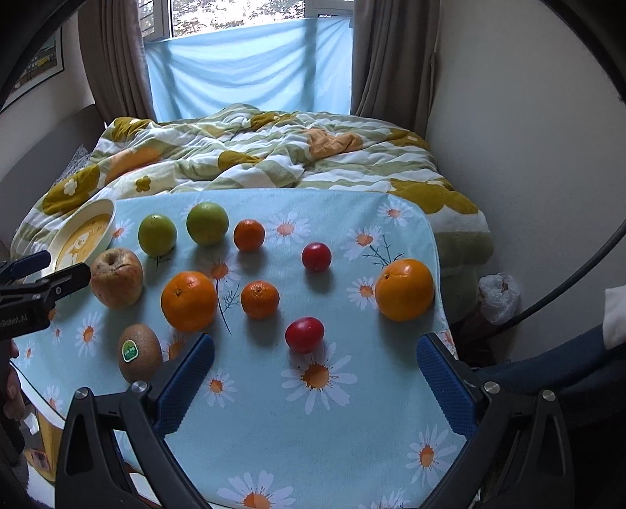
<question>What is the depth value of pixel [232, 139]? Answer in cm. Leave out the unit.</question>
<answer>91.5</answer>
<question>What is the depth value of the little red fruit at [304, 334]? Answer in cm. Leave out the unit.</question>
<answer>19.3</answer>
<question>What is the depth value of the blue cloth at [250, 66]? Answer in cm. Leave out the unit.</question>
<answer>102.2</answer>
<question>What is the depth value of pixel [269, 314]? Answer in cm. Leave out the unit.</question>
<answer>21.5</answer>
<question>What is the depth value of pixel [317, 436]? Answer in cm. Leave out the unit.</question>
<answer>16.1</answer>
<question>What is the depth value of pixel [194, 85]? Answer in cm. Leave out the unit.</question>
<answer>106.7</answer>
